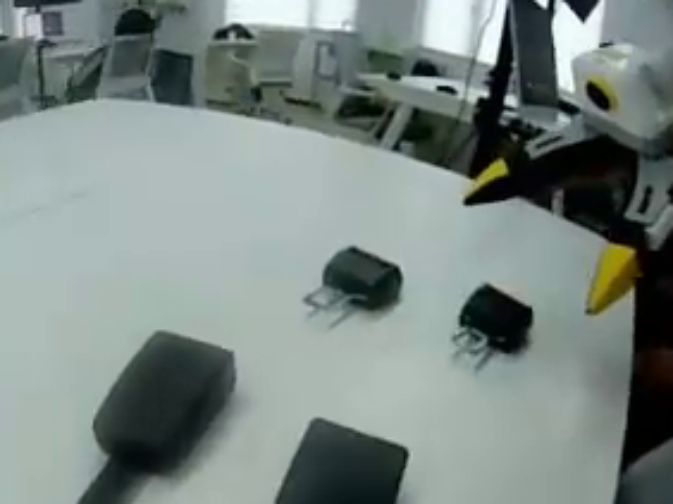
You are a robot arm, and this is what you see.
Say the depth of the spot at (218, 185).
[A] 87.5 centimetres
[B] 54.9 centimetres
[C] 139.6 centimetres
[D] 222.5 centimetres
[B]
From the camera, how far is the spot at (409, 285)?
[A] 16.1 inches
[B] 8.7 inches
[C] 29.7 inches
[A]
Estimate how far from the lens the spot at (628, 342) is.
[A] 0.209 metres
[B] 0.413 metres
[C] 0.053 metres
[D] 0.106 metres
[B]
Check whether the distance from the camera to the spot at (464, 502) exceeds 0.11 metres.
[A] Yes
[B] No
[A]
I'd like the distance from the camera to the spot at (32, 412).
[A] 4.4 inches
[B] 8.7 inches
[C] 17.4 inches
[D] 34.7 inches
[B]
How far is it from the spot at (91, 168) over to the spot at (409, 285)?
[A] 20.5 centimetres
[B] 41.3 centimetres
[B]
